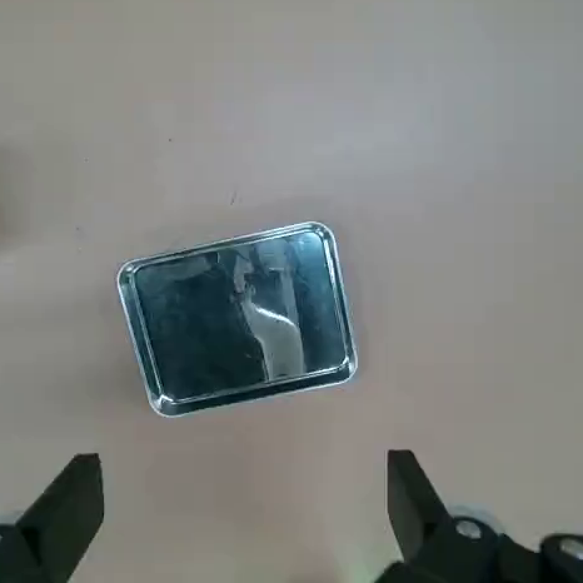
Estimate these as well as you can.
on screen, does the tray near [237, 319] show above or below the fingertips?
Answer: The tray near [237, 319] appears above the fingertips in the picture.
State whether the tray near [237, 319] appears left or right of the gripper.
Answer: Looks like left.
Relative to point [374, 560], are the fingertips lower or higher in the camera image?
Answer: In the camera image, the fingertips appear higher than point [374, 560].
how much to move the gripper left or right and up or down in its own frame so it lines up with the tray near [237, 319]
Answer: Shift 1.6in left and 1.5in down.
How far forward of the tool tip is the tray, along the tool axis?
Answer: About 17.3in, forward only.
